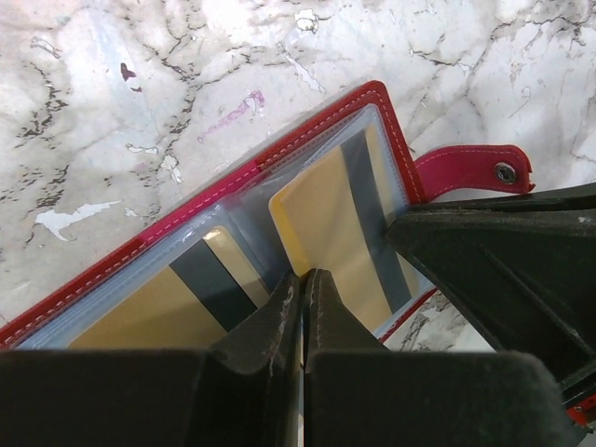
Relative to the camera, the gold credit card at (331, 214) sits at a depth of 149 mm.
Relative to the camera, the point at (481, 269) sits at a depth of 140 mm.
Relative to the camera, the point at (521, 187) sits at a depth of 150 mm.
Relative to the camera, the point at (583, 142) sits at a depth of 234 mm.
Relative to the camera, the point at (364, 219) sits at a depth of 158 mm.
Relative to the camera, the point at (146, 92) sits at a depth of 121 mm.
